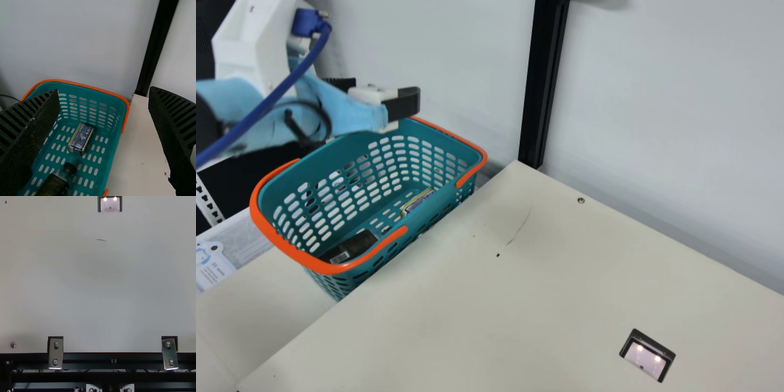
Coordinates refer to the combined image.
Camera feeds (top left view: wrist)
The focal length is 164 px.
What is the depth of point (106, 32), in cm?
46.6
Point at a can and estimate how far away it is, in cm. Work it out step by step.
Pixel: (81, 138)
Edges: (74, 152), (87, 123)
Apparent size = √((87 − 74)² + (152 − 123)²) = 32 px
Physical size ≈ 9.8 cm
Depth = focal length × physical size ÷ apparent size = 164 × 9.8 ÷ 32 = 50.2 cm
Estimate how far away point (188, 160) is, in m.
0.072
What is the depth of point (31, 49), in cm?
60.3
